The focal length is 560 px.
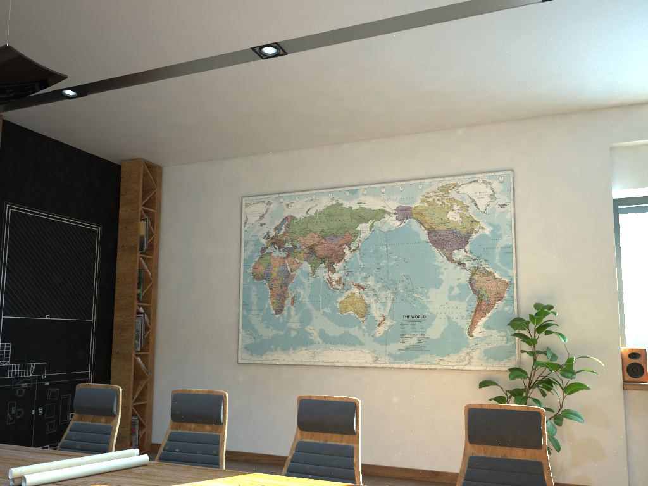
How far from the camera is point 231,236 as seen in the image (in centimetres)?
703

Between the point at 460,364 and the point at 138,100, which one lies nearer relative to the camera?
the point at 138,100

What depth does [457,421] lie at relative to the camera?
18.8 ft

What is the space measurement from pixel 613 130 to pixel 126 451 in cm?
518

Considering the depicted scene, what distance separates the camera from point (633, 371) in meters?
5.25

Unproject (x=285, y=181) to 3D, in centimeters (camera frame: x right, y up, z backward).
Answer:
(-47, 106, -683)

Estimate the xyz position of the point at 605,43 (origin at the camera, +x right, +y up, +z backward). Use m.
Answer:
(2.17, 1.73, -4.31)

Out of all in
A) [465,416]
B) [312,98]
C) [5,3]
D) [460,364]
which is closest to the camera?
[465,416]

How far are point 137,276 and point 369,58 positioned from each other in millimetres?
4053

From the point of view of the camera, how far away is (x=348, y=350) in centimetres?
625

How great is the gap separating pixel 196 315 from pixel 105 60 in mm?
3389

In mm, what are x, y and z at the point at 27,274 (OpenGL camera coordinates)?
(-3230, -66, -6108)

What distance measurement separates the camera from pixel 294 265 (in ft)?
21.7

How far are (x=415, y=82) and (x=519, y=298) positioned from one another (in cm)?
236

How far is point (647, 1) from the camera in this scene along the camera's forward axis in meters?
3.77

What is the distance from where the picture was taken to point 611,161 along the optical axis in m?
5.58

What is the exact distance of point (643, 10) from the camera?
12.7 feet

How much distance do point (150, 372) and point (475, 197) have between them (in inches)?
178

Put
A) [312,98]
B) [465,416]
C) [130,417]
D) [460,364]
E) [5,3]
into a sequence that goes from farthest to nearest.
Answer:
[130,417], [460,364], [312,98], [5,3], [465,416]

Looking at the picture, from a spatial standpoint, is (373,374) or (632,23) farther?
(373,374)

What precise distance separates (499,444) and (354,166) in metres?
4.23

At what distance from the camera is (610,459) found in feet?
17.0

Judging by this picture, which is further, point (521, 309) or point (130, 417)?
point (130, 417)
